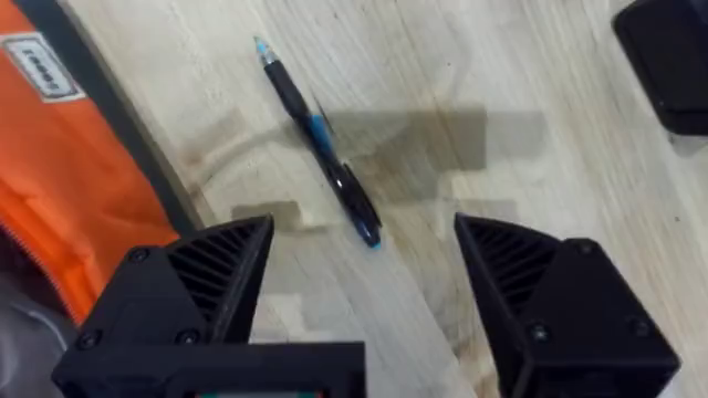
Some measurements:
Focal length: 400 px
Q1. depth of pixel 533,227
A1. The depth is 0.27 m.

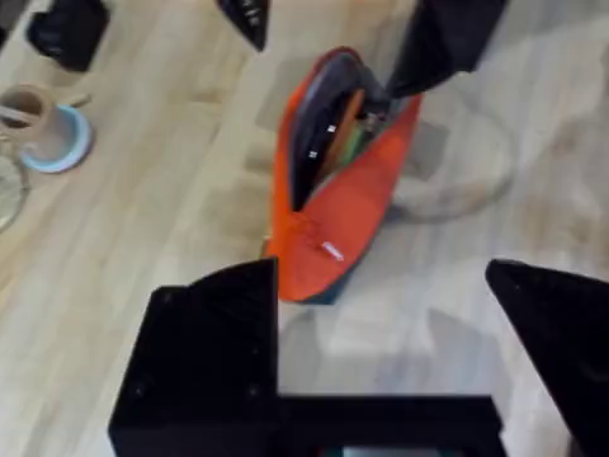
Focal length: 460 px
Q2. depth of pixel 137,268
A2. The depth is 0.45 m.

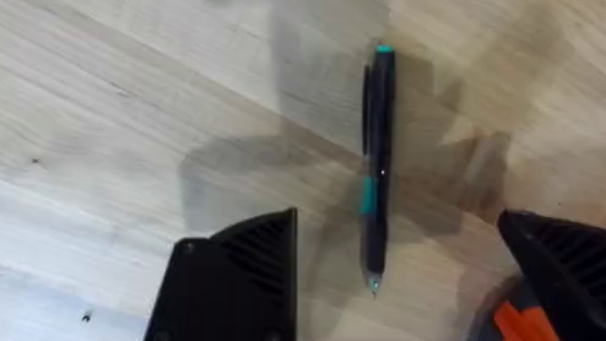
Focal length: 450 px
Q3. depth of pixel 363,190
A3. The depth is 0.26 m.

